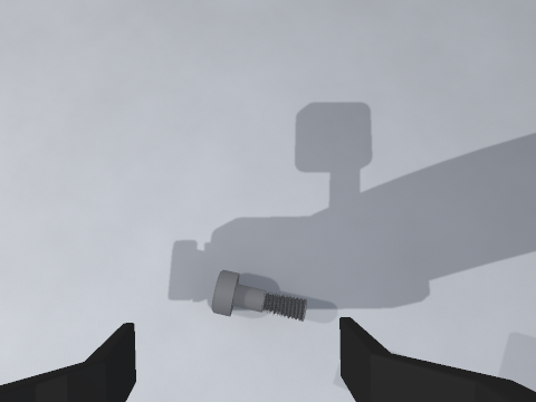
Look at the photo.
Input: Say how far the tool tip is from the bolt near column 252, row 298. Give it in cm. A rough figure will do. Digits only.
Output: 6
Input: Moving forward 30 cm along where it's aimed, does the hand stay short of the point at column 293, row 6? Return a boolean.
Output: false
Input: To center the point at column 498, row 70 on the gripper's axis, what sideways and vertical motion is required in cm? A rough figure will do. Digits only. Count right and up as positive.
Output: (18, 14)
